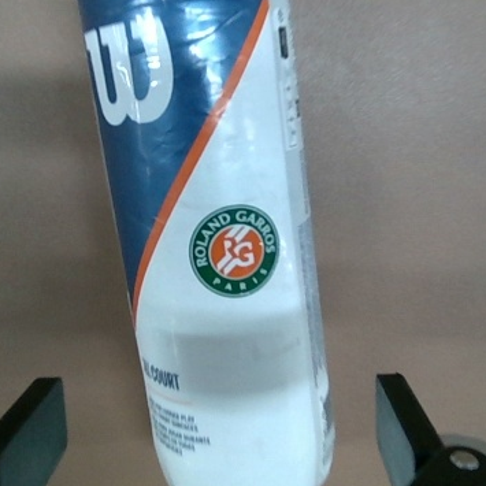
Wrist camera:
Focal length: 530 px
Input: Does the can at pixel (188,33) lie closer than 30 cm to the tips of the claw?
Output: yes
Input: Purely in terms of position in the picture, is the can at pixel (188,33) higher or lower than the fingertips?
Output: higher
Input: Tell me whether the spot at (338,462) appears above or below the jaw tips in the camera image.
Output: below
